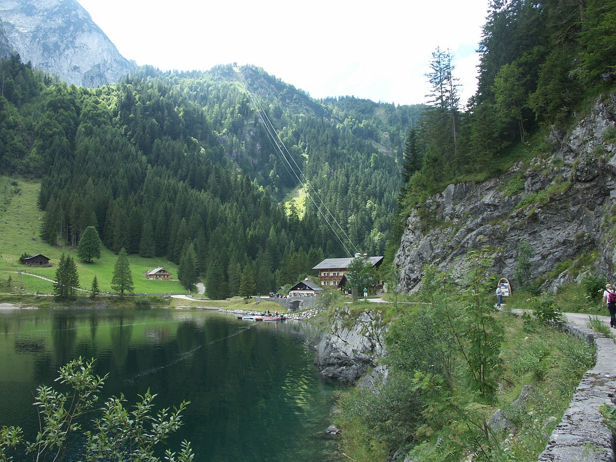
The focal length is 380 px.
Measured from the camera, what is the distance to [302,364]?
43.9 m

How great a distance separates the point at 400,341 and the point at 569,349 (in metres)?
10.7

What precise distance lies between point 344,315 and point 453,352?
2386 centimetres

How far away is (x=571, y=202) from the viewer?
30.8m

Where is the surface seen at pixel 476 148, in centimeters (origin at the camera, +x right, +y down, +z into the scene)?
(1858, -909, 4212)

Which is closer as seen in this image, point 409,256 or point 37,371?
point 37,371

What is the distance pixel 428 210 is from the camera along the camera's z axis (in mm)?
46656

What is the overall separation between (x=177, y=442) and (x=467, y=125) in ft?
149

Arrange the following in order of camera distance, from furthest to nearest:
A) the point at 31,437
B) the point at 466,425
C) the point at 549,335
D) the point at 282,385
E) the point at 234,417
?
the point at 282,385 → the point at 234,417 → the point at 31,437 → the point at 549,335 → the point at 466,425

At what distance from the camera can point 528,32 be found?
144 feet

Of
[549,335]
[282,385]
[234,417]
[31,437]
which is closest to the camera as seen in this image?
[549,335]

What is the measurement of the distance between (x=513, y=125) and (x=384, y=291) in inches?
1286

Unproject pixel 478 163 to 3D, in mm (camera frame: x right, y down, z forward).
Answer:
(19083, -7563, 42781)

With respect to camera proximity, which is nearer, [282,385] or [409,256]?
[282,385]

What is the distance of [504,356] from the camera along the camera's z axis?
606 inches

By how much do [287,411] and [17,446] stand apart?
16849 mm

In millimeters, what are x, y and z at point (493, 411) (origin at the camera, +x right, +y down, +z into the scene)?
(5190, 5068, 10727)

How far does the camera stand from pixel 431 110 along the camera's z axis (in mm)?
59469

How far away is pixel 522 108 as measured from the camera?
135ft

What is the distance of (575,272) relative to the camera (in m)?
27.7

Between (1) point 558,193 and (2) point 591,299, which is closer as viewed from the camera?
(2) point 591,299

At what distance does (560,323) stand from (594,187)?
18.4 m

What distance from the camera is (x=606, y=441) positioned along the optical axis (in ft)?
17.4
